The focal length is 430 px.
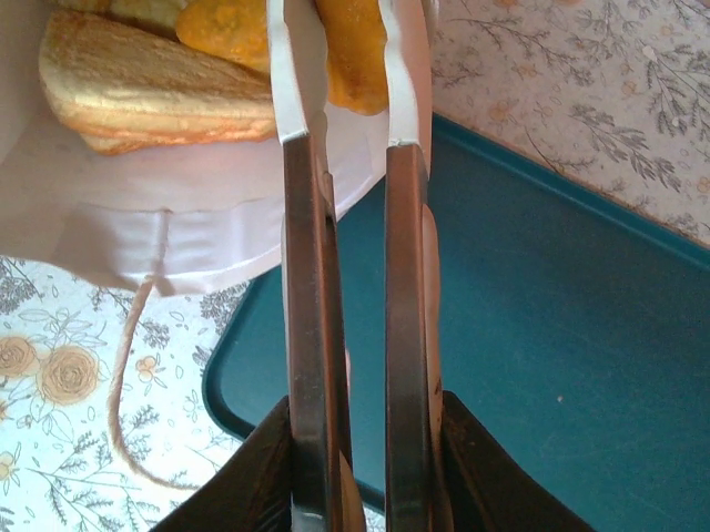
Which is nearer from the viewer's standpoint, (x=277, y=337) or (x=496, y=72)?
(x=277, y=337)

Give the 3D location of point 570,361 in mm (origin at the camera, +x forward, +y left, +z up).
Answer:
(307, -153, -66)

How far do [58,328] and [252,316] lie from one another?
13.4 cm

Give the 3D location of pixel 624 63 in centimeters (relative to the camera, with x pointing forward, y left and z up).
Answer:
(35.8, -22.4, 17.3)

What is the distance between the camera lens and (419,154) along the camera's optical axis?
0.292 feet

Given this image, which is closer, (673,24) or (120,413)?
(120,413)

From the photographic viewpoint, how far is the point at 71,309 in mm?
298

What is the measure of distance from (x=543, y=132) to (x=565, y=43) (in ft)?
0.278

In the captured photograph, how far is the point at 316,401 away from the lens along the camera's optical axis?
74 mm

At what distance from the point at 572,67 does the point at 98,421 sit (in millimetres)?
450

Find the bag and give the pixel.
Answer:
[201, 222]

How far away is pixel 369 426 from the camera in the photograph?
293 millimetres

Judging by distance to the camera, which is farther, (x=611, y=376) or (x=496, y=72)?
(x=496, y=72)

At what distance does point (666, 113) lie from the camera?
0.353 meters

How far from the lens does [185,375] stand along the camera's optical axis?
0.295 meters

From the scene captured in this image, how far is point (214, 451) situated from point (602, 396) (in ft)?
0.895

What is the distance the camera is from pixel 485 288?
0.313 m

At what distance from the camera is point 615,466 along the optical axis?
297 millimetres
